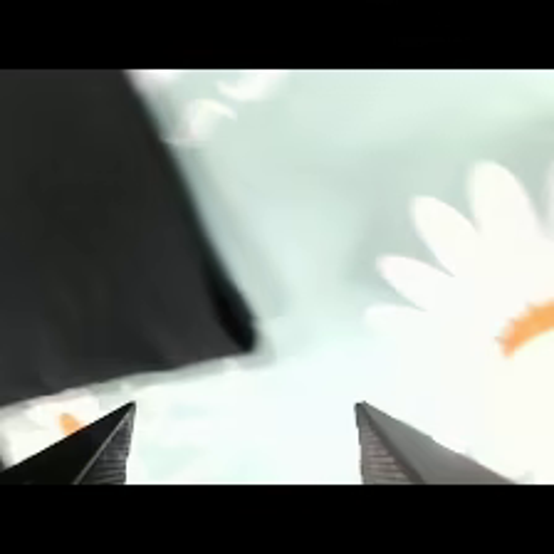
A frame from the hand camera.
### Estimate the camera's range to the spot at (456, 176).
16.0 cm

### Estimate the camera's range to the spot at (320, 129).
17.6 cm

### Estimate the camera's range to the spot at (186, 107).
20.2 cm

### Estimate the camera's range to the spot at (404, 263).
18.3 cm

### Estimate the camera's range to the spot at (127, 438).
18.5 cm

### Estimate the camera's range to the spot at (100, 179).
24.4 cm

